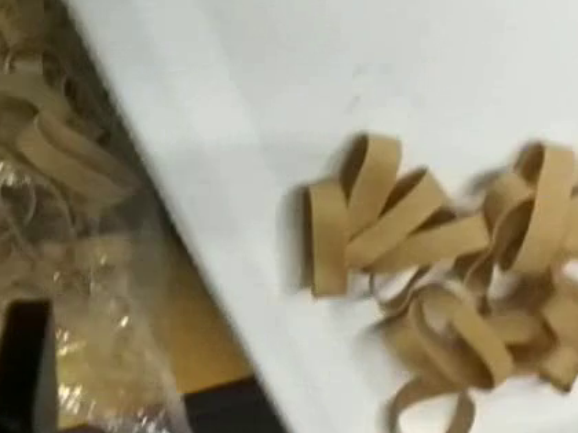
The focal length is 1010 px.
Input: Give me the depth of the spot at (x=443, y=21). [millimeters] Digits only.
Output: 370
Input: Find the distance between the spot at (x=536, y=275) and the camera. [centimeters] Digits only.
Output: 42.5
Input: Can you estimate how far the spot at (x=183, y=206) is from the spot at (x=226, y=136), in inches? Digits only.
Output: 1.3
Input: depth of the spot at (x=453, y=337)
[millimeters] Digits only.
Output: 437
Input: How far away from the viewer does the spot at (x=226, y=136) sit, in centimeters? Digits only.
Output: 37.7
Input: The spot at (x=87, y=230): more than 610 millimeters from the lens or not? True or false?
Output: False
